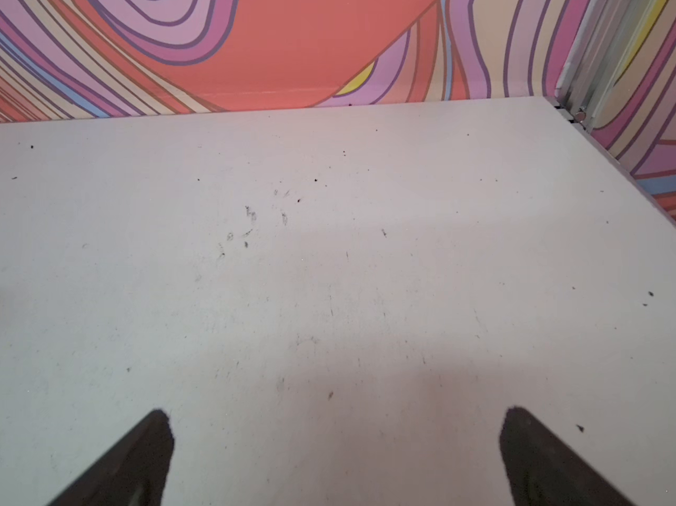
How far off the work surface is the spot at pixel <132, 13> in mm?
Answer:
82
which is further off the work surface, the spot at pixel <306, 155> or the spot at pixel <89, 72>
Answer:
spot at pixel <89, 72>
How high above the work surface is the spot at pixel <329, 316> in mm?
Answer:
0
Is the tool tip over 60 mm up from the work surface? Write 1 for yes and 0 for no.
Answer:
1.
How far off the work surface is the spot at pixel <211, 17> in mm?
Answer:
75
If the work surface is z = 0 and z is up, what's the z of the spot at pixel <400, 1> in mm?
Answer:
82
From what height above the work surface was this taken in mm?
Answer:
180
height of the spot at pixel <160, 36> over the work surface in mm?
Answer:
60
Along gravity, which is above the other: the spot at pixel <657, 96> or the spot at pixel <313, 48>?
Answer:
spot at pixel <313, 48>
